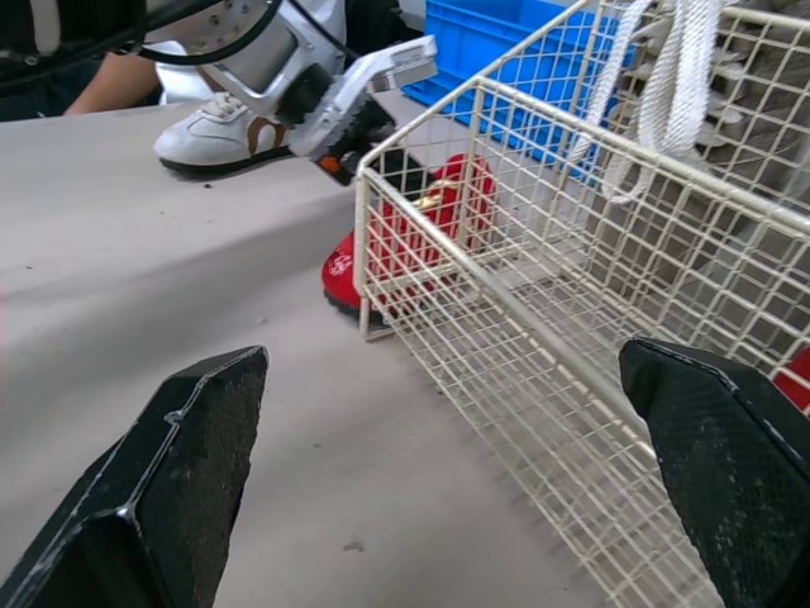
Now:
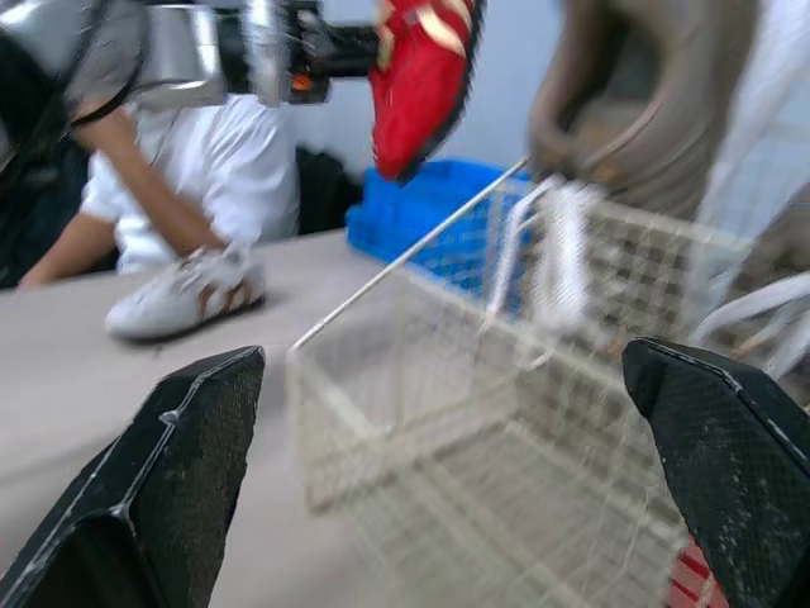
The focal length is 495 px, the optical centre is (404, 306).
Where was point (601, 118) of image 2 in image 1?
out of view
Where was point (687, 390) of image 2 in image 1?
on the gripper
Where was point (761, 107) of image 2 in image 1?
out of view
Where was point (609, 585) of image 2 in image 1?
hidden
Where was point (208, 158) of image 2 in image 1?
out of view
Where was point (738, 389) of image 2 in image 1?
on the gripper
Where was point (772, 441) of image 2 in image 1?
on the gripper
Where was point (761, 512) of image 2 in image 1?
on the gripper
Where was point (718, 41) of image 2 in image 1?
out of view
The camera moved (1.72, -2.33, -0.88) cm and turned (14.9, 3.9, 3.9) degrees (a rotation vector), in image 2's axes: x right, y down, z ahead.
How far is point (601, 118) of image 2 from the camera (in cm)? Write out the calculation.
Match in image 1: out of view, so can't triangulate
Depth by eye: about 22.8 cm
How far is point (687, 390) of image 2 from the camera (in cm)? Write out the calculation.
Match in image 1: it moves with the camera, so can't triangulate
Depth by eye: about 7.9 cm
